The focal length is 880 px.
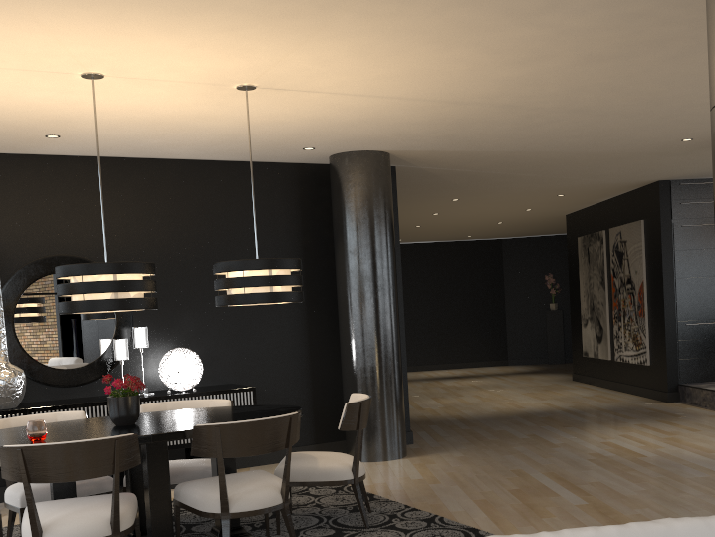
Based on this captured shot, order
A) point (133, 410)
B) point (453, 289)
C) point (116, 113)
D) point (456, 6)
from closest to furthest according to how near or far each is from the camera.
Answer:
1. point (456, 6)
2. point (133, 410)
3. point (116, 113)
4. point (453, 289)

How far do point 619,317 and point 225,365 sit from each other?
6.44 metres

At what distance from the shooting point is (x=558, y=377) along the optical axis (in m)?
15.2

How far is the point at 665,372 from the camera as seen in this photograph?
1068 centimetres

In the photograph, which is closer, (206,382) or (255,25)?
(255,25)

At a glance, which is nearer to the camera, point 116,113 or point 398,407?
point 116,113

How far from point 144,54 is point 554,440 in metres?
5.33

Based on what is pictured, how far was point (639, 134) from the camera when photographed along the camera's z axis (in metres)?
7.66

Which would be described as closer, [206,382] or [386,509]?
[386,509]

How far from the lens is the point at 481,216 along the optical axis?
1403 centimetres

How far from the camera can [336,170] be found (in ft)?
25.9

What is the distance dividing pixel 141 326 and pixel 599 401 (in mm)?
6336

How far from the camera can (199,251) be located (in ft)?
25.5

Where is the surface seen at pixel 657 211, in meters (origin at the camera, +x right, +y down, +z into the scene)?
(3.71, -0.70, 10.81)

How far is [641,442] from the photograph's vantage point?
7789 mm

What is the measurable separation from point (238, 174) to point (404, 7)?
157 inches

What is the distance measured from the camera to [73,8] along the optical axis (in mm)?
4052

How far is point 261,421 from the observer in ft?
15.0

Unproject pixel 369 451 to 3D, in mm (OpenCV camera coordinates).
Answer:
(109, 1619, 7670)

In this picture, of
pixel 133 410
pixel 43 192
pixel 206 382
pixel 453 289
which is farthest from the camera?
pixel 453 289

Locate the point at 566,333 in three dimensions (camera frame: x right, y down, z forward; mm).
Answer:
(4455, 1377, 18548)

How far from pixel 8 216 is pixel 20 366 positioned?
3.87 ft

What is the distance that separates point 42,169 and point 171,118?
1633mm
